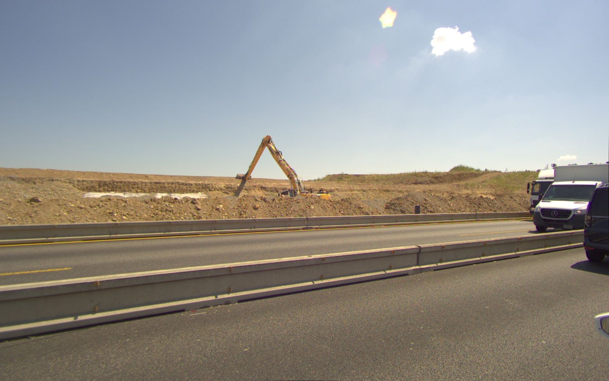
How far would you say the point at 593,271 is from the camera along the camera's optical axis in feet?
20.5

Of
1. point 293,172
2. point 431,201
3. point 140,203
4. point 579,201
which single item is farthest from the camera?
point 293,172

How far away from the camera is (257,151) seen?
38875mm

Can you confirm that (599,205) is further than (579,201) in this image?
Yes

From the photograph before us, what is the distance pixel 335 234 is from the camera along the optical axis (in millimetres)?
10818

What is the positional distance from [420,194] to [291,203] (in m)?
12.9

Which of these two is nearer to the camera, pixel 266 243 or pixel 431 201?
pixel 266 243

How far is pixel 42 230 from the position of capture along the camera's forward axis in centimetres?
875

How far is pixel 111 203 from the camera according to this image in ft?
49.0

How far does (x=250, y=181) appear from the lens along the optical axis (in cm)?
4246

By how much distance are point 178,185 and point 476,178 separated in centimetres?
7148

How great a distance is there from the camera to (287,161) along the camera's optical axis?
109 ft

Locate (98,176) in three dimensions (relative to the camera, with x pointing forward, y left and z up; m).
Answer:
(33.61, 22.47, 1.69)

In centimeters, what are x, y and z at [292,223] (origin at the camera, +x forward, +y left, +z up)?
(1274, 58, -122)

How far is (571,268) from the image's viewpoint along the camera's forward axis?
6.44 metres

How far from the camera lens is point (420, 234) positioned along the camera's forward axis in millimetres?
11010

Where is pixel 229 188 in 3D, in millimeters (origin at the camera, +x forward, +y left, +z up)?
(40264, 9944, 562)

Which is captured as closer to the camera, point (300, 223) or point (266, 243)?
point (266, 243)

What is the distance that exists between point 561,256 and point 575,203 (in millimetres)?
1754

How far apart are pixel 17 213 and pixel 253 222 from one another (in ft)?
32.4

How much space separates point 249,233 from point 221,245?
2419 millimetres

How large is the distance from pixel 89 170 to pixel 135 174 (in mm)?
4447

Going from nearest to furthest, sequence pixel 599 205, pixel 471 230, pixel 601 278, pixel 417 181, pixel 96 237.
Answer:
pixel 601 278 < pixel 599 205 < pixel 96 237 < pixel 471 230 < pixel 417 181
